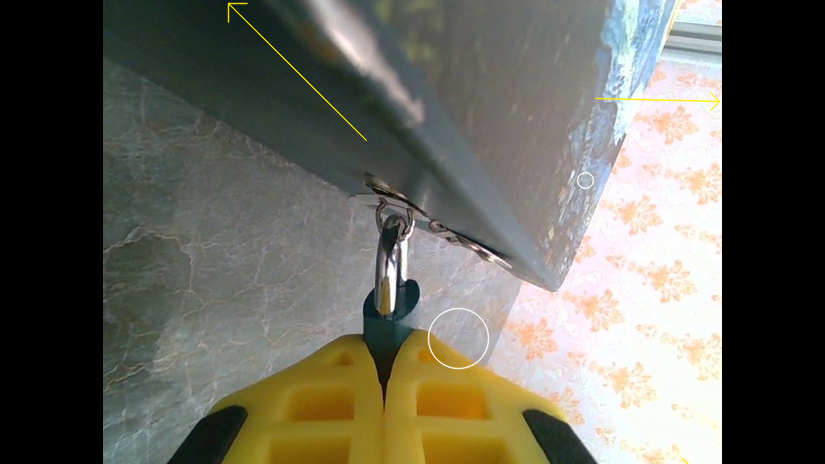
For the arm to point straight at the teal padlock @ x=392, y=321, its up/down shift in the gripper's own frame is 1.3 centimetres up.
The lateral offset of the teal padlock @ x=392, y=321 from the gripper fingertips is 0.2 centimetres to the right.
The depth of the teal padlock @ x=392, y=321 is 8.6 centimetres.
